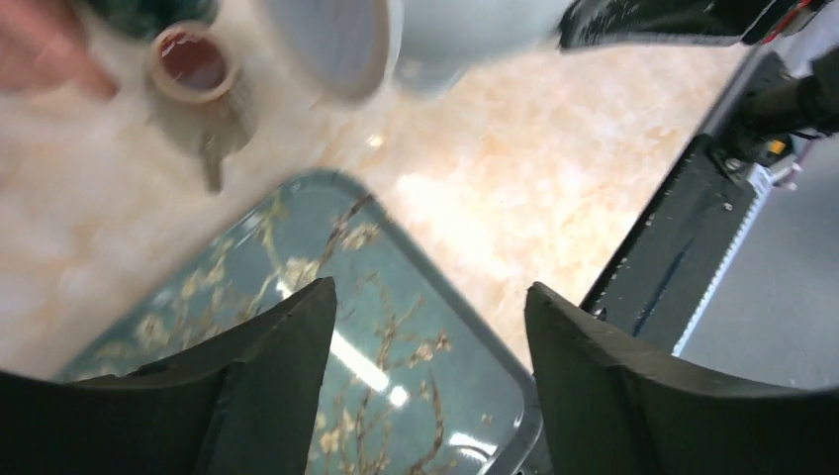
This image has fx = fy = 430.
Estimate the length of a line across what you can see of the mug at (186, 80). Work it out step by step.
Actual size ≈ 8.6 cm
Endpoints: (154, 41), (241, 147)
Apparent size = sqrt((241 - 154)^2 + (147 - 41)^2) = 137 px
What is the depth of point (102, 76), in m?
0.23
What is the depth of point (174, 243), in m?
0.29
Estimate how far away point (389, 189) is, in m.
0.35
